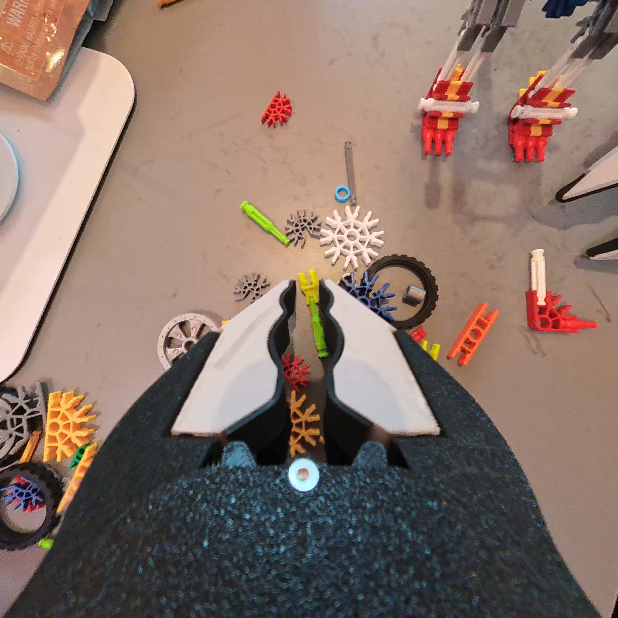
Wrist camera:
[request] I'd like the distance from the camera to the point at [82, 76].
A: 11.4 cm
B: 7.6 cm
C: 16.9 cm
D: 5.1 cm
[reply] C
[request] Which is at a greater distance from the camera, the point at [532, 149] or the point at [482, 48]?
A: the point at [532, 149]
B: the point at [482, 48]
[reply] A
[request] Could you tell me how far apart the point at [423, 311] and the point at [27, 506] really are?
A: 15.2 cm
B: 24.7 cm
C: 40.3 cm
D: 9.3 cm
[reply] B
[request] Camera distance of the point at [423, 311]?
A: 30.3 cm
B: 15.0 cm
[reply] B
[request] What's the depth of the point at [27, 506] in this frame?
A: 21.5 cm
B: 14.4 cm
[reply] B
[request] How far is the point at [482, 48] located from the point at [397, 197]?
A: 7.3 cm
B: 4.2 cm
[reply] A
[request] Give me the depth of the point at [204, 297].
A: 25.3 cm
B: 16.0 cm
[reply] B
